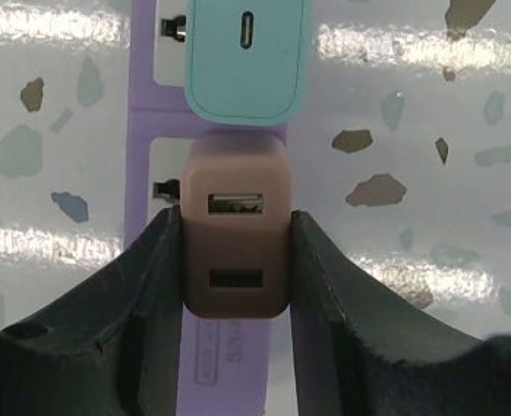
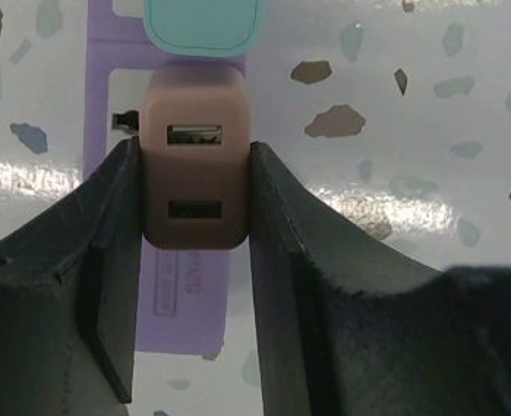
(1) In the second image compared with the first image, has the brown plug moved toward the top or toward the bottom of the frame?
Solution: toward the top
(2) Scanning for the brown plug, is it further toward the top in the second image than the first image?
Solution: yes
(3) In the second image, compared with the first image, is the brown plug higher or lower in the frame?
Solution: higher
